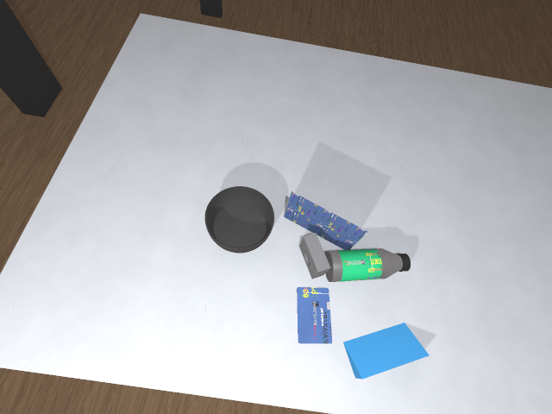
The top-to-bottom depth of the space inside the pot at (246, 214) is 1.7 in.
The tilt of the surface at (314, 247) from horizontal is 1 deg.
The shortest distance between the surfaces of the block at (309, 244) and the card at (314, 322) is 0.6 in.
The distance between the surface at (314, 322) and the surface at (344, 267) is 3.9 in.
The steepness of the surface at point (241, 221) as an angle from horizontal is 0 deg.
